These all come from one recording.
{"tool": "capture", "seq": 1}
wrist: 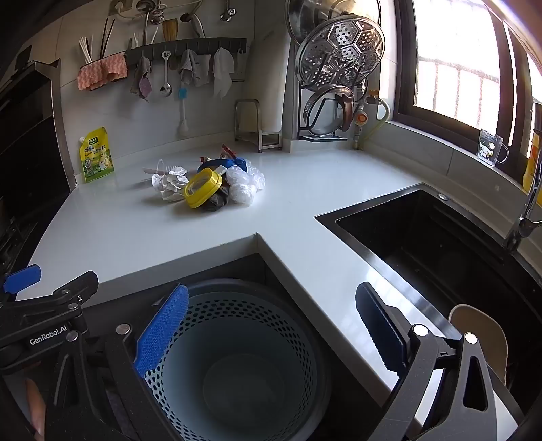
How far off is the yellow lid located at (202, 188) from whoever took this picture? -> 0.303 metres
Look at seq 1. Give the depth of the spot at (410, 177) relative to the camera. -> 0.509 metres
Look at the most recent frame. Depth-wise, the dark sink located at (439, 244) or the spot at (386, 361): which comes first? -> the spot at (386, 361)
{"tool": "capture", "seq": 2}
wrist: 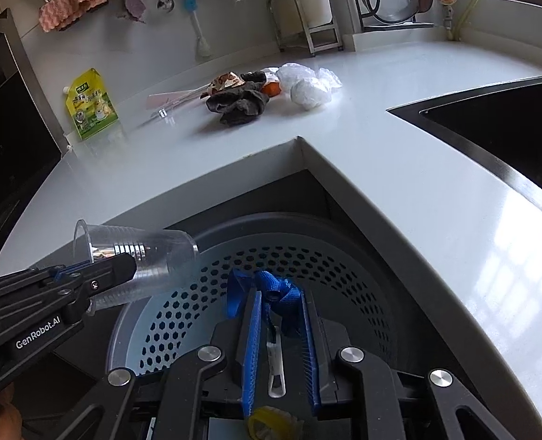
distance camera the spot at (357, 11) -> 0.475 metres
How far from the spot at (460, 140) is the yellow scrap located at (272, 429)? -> 0.396 metres
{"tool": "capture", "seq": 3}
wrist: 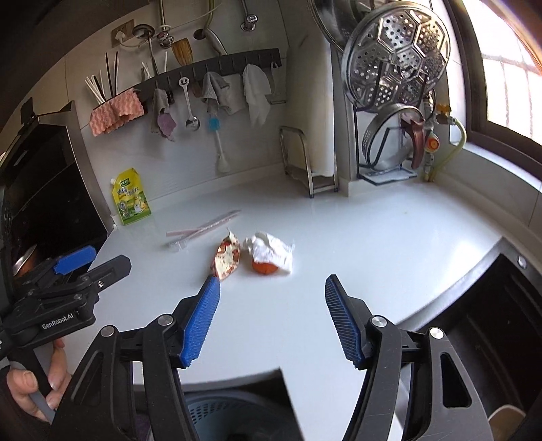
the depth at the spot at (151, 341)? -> 0.059 metres
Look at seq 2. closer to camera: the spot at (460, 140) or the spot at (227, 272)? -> the spot at (460, 140)
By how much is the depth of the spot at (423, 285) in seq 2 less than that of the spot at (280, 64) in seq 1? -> 0.296 metres
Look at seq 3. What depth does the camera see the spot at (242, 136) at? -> 0.605 metres
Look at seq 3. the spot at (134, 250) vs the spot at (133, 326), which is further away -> the spot at (134, 250)
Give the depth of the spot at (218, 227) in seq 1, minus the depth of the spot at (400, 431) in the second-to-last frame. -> 0.255 metres
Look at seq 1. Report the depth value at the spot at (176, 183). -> 0.341 metres
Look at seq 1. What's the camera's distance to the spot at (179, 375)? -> 0.296 metres
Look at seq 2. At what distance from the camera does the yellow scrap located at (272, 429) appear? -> 0.311 metres
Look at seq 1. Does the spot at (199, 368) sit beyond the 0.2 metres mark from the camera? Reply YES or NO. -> YES
